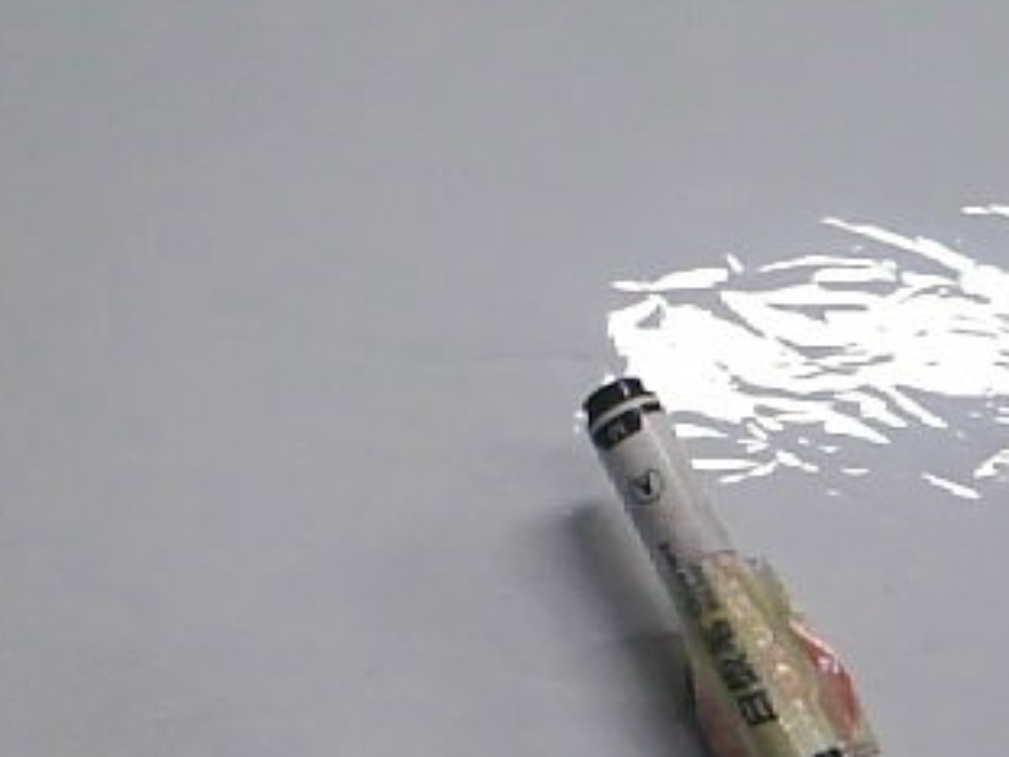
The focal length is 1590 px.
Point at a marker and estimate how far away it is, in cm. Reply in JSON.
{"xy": [748, 651], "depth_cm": 28.2}
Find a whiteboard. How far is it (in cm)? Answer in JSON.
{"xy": [101, 616], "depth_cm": 30.8}
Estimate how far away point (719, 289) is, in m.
0.339
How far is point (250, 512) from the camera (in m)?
0.317
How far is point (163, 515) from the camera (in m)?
0.316
